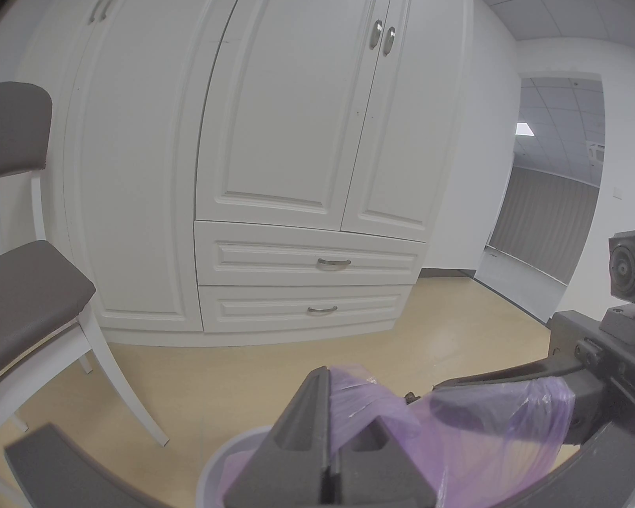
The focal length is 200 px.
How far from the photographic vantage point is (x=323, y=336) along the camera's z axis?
76.4cm

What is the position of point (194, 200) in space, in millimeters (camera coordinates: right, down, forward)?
(-299, -132, 452)

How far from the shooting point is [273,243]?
1.808 feet

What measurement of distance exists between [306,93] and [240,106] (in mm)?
162

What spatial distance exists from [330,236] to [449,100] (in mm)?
645

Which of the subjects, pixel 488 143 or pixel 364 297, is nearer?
pixel 364 297

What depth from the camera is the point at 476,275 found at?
2.034m

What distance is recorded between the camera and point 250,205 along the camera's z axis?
498mm

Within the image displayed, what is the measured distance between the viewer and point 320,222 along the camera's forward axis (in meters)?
0.574

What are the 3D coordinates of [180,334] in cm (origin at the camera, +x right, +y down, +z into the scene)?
(-45.5, 25.8, 57.1)

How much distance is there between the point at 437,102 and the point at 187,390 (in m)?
1.189

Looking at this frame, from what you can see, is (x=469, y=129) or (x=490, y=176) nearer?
(x=469, y=129)

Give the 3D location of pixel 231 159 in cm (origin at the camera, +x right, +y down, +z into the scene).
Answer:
(-20.3, -22.4, 44.4)

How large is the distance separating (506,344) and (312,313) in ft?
3.900

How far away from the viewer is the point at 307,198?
539 millimetres

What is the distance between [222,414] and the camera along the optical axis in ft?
1.379

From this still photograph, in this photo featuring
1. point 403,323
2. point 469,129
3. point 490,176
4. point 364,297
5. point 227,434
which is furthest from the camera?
point 490,176

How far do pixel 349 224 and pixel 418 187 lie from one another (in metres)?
0.286

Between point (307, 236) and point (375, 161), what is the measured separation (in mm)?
296

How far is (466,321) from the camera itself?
3.469ft

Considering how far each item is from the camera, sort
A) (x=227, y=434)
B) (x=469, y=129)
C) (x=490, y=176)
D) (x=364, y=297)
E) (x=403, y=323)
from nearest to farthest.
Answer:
(x=227, y=434), (x=364, y=297), (x=403, y=323), (x=469, y=129), (x=490, y=176)

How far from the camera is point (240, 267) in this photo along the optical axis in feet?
1.802

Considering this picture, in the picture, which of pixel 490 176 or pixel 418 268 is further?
pixel 490 176
